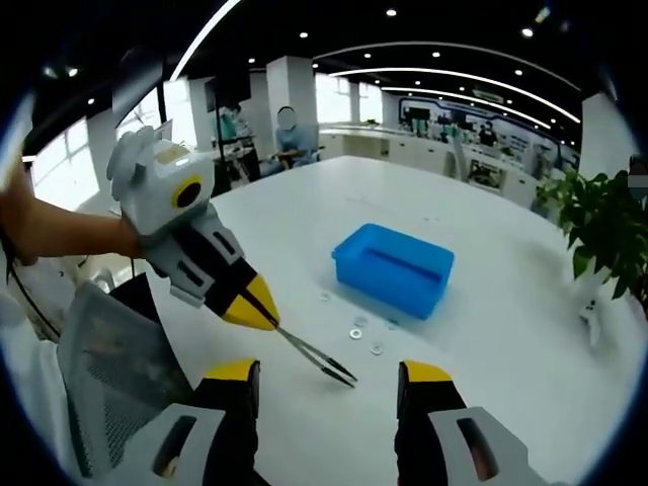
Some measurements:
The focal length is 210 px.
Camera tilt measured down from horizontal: 34 degrees
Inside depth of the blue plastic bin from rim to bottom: 5 cm
